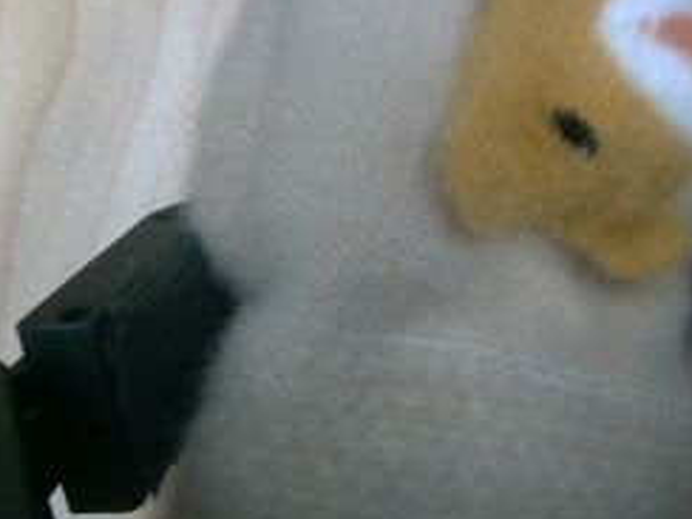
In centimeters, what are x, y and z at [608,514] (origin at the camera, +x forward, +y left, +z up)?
(6.1, -2.7, -2.7)

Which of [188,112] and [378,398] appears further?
[188,112]

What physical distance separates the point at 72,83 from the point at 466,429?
0.099 meters

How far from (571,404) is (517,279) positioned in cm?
1.4

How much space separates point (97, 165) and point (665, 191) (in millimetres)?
97

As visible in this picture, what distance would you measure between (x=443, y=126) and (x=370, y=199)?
11mm

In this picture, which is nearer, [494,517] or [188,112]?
[494,517]

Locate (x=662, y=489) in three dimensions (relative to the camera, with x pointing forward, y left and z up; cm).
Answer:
(6.3, -3.4, -2.5)

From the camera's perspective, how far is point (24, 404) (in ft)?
0.234

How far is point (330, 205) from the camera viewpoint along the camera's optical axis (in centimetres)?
6.8

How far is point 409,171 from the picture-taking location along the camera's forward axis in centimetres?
6.5

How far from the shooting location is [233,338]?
72 millimetres

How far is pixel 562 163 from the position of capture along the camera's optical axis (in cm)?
6.1

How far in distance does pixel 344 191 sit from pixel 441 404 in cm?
2.5

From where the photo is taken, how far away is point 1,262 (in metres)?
0.117

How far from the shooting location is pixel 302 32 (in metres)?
0.074

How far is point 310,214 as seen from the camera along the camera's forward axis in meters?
0.069

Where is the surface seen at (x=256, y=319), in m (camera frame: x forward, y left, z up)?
(0.072, 0.010, -0.007)

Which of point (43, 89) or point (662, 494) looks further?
point (43, 89)

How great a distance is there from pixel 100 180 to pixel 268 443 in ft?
0.234

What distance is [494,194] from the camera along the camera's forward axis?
6.2 centimetres
